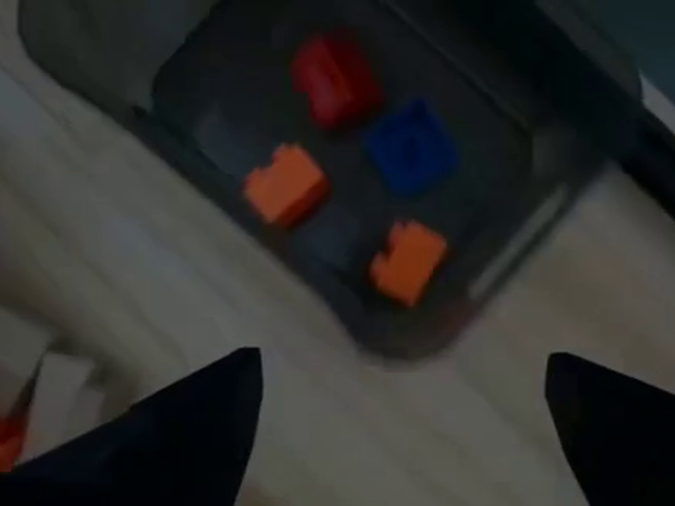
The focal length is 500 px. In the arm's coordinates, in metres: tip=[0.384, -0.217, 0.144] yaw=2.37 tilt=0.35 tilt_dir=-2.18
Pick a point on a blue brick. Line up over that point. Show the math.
Blue brick: at (408, 142)
Going straight down, the gripper lands at: (403, 323)
Offset right in the image ≈ 0.003 m
Offset up in the image ≈ 0.080 m
Image right, in the arm's axes = (cos(yaw), sin(yaw)) = (cos(2.37), sin(2.37)) = (-0.717, 0.697)
Image up, in the arm's axes = (-sin(yaw), cos(yaw)) = (-0.697, -0.717)
Move = offset right × image right + offset up × image up = 0.003 × (-0.717, 0.697) + 0.080 × (-0.697, -0.717) = (-0.058, -0.055) m
Target = tip + move = (0.384, -0.217) + (-0.058, -0.055) = (0.326, -0.272) m
Length of the move = √((-0.058)² + (-0.055)²) = 0.080 m
Already lined up (within 0.02 m)? 0.080 ≥ 0.02, so no
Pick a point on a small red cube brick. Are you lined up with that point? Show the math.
Small red cube brick: at (332, 70)
Going straight down, the gripper lands at: (403, 323)
Offset right in the image ≈ -0.030 m
Offset up in the image ≈ 0.109 m
Image right, in the arm's axes = (cos(yaw), sin(yaw)) = (cos(2.37), sin(2.37)) = (-0.717, 0.697)
Image up, in the arm's axes = (-sin(yaw), cos(yaw)) = (-0.697, -0.717)
Move = offset right × image right + offset up × image up = -0.030 × (-0.717, 0.697) + 0.109 × (-0.697, -0.717) = (-0.054, -0.099) m
Target = tip + move = (0.384, -0.217) + (-0.054, -0.099) = (0.330, -0.316) m
Length of the move = √((-0.054)² + (-0.099)²) = 0.113 m
Lined up (within 0.02 m)? 0.113 ≥ 0.02, so no
